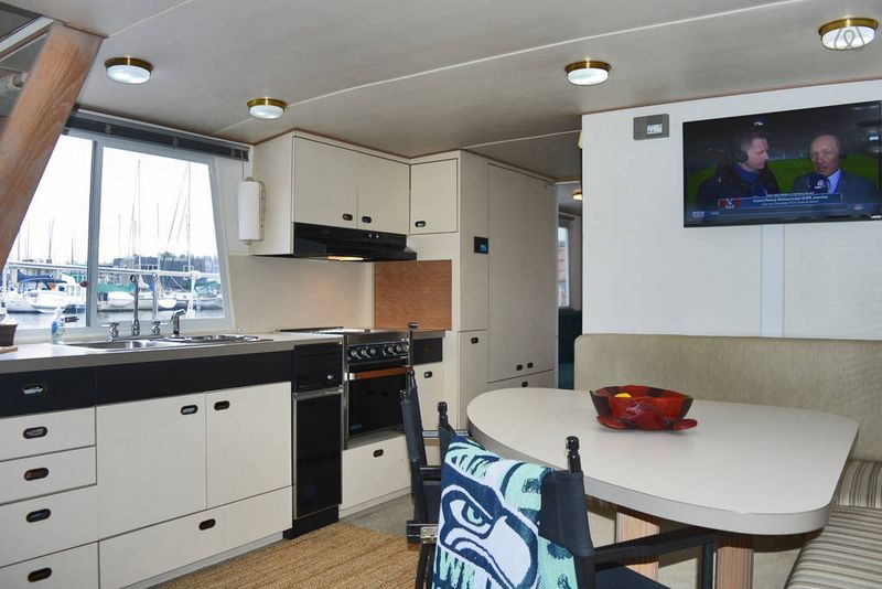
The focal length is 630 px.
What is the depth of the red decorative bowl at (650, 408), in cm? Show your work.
Endpoints: (592, 403), (692, 403)
True size ≈ 29.0 cm
Apparent size = 692 - 592 = 100 px
Distance = focal length · true size / apparent size = 630 · 29.0 / 100 = 182.7 cm
